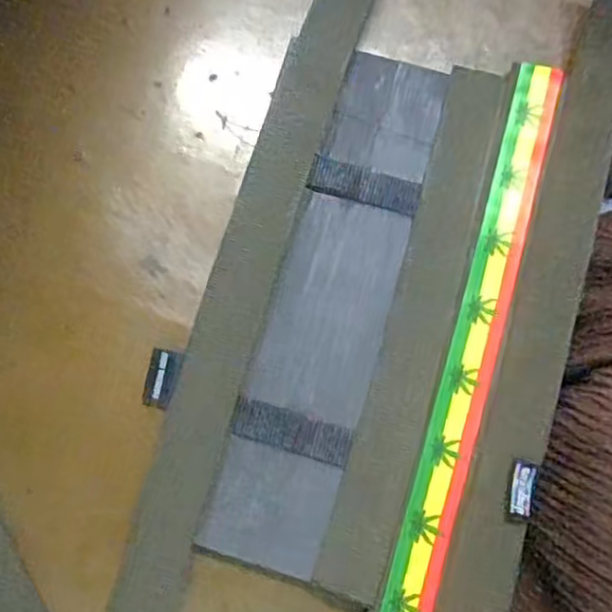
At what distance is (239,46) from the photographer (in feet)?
1.08

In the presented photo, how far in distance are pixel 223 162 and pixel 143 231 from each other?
5.1 cm

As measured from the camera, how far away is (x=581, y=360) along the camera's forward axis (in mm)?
360

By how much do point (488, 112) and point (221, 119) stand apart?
130mm

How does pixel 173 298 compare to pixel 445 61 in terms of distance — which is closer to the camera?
pixel 173 298

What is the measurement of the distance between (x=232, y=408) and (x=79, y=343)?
7.9cm

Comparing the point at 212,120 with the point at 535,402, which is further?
the point at 535,402

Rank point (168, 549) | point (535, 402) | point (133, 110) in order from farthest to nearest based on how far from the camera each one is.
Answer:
1. point (535, 402)
2. point (133, 110)
3. point (168, 549)

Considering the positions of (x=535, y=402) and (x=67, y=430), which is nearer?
(x=67, y=430)

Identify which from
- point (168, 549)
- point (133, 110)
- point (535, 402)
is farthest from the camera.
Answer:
point (535, 402)

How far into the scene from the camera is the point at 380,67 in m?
0.33

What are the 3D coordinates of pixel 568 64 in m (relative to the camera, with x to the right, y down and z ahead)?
(0.128, -0.119, 0.341)

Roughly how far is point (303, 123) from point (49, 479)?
0.20 metres

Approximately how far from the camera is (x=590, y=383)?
0.34 m

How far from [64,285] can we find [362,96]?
0.562 feet

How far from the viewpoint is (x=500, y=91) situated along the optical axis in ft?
1.10

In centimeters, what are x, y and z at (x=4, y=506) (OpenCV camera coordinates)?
(-13.6, 8.9, 28.0)

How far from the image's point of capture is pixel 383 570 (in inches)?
10.96

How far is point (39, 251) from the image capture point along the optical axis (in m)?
0.30

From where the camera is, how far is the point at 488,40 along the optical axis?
1.112 ft

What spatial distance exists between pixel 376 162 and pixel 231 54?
3.60 inches

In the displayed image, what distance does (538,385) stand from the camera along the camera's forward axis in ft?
1.33

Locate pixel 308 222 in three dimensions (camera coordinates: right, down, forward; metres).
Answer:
(0.000, -0.039, 0.309)
